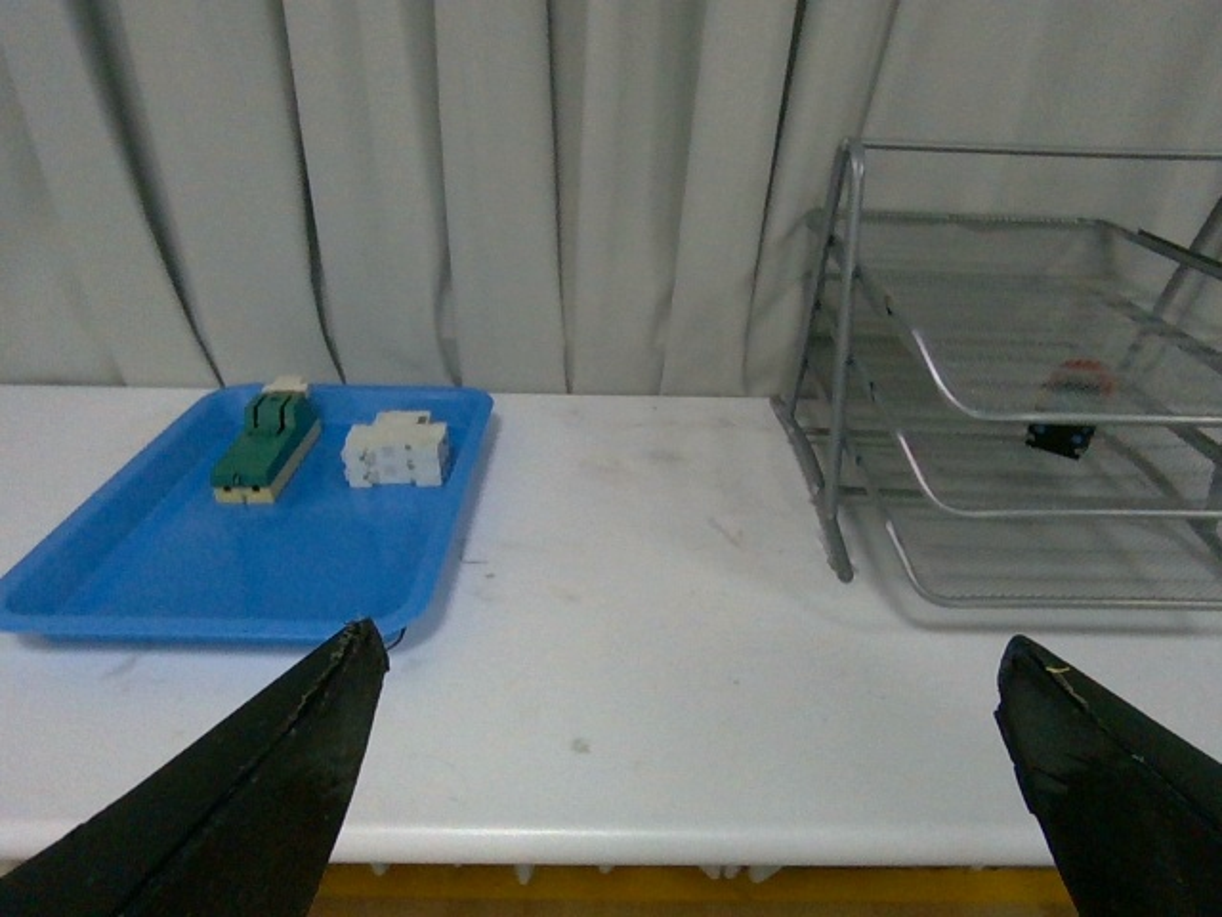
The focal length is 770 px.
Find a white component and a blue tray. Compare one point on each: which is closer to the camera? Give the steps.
White component: pixel (401, 447), depth ~ 60.2 cm
Blue tray: pixel (155, 562), depth ~ 52.8 cm
Comparison: 52.8 < 60.2
Closer: blue tray
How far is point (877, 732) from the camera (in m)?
0.412
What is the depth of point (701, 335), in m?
0.713
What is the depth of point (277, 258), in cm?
67.6
